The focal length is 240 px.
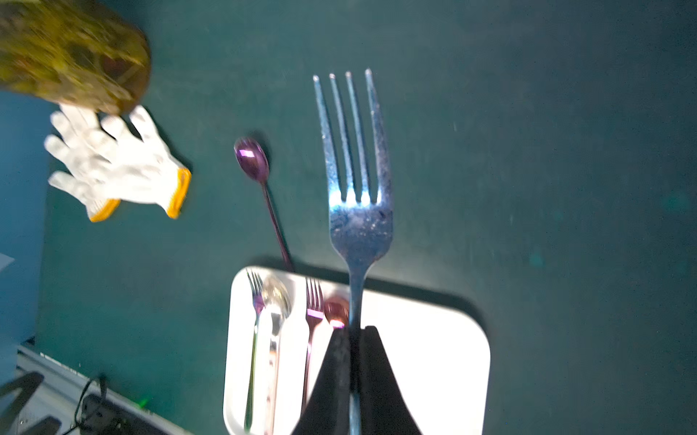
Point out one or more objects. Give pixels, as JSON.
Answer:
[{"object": "blue fork", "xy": [362, 228]}]

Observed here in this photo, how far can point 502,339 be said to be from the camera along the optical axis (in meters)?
0.251

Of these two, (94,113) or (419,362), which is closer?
(419,362)

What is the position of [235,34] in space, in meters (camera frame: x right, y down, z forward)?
(-0.156, -0.232, 0.342)

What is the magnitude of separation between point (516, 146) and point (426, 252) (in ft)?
0.448

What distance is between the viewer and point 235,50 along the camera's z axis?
343mm

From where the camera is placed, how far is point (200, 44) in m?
0.361

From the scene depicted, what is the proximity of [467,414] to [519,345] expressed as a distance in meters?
0.088

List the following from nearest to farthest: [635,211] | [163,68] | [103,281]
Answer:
[635,211] < [163,68] < [103,281]

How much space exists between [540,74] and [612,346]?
251 mm

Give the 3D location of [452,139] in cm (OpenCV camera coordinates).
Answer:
(11.6, -7.4, 26.6)

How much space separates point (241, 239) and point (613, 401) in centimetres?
42.8

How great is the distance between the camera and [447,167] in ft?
0.877

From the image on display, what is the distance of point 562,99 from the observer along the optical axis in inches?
9.36

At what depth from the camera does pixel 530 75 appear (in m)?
0.245

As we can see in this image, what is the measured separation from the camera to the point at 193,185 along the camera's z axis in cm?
36.5

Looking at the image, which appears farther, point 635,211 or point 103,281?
point 103,281

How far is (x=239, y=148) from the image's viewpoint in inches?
12.43
